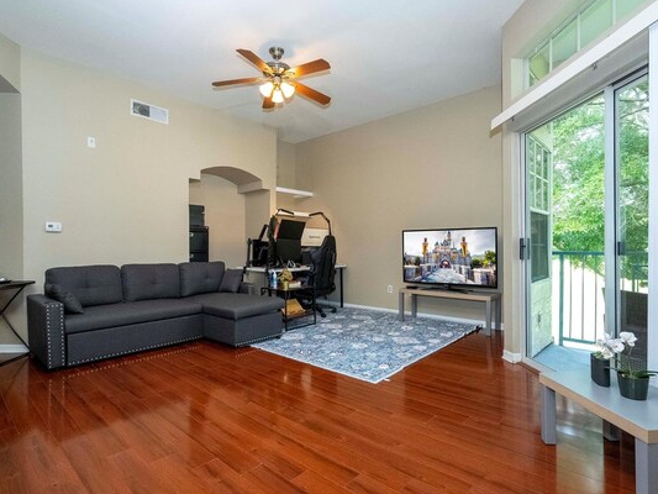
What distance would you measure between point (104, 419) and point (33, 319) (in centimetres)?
170

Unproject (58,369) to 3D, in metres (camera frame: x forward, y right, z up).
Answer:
(2.98, -2.36, -1.07)

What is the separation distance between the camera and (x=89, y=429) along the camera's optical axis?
199 cm

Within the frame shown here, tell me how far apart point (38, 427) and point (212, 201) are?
4.28 meters

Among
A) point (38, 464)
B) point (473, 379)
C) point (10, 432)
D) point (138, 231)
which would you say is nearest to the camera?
point (38, 464)

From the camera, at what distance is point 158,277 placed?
13.6ft

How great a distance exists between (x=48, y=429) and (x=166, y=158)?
3455 millimetres

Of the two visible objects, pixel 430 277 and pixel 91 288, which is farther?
pixel 430 277

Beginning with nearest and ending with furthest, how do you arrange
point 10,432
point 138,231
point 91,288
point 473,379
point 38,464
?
point 38,464 → point 10,432 → point 473,379 → point 91,288 → point 138,231

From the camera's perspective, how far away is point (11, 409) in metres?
2.23

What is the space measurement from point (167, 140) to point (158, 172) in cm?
46

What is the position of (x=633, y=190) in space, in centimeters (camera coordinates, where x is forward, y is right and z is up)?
(216, 191, 35)

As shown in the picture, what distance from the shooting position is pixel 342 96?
15.7 feet

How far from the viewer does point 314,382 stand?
2695mm

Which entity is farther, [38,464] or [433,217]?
[433,217]

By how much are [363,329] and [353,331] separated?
7.7 inches

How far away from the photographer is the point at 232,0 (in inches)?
112

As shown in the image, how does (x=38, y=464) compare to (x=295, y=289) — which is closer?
(x=38, y=464)

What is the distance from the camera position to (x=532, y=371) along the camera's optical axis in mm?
2914

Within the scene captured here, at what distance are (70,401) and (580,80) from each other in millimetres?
4133

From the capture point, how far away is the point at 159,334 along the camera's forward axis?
11.5 feet

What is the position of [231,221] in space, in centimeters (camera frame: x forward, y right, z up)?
(611, -173, 45)

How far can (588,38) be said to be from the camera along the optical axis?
239cm
